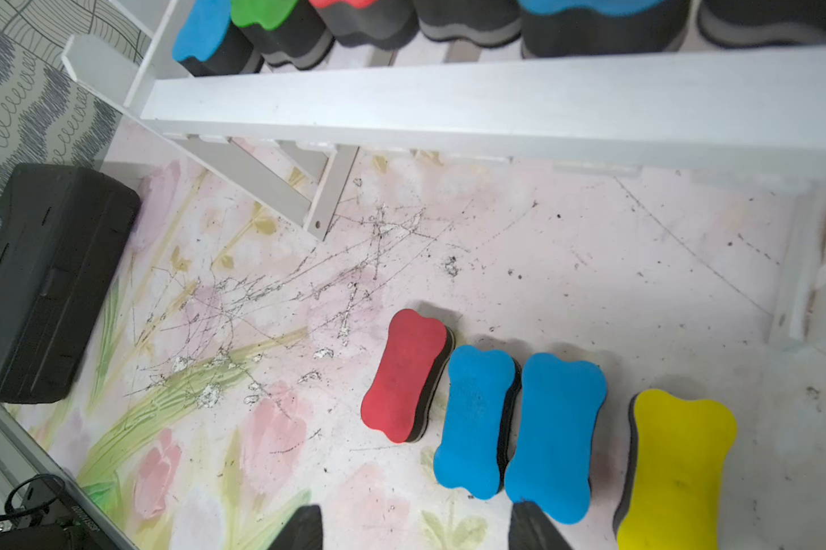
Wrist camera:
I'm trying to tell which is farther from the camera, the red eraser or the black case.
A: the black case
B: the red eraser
A
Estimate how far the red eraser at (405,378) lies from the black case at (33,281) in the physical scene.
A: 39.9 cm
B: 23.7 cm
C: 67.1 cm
A
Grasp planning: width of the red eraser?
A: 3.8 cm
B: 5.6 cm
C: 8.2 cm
A
